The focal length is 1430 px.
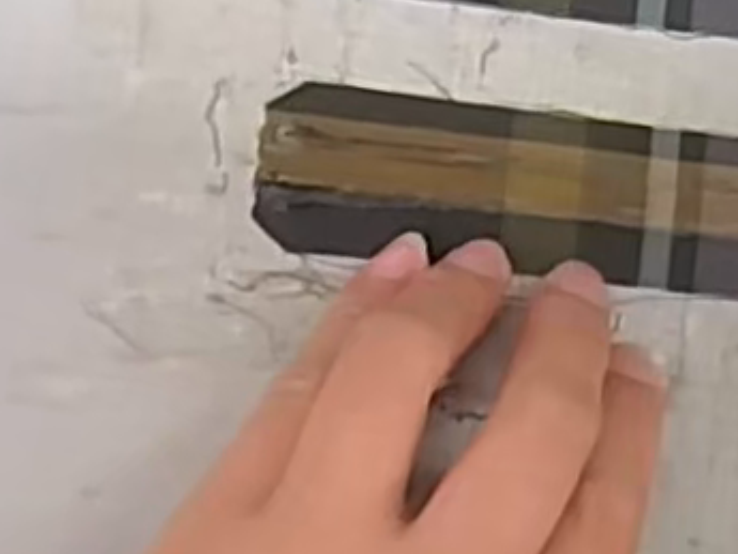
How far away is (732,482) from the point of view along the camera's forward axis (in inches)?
10.81

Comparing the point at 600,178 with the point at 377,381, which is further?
the point at 600,178

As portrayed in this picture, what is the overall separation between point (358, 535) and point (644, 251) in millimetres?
88

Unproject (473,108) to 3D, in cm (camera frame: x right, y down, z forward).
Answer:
(2.0, -3.2, 27.1)

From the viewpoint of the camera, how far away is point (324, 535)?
221 millimetres

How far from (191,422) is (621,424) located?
0.260 ft

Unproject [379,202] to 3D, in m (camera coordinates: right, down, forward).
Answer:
(0.002, -0.014, 0.272)

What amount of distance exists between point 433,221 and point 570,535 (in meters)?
0.068

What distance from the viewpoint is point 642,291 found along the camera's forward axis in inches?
10.81

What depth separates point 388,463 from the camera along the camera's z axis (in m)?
0.225

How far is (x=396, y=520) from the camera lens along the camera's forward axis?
0.223m

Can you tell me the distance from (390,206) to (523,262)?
0.089 feet

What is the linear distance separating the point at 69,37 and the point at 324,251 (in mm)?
60

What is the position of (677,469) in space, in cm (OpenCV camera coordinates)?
(5.9, 3.7, 27.5)

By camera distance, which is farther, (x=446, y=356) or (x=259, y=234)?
(x=259, y=234)

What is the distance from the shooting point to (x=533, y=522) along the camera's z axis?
8.88 inches

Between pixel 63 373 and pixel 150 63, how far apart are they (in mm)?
59

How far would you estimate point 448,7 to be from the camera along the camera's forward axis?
270 millimetres

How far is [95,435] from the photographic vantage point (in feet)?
0.889

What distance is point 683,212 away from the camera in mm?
273
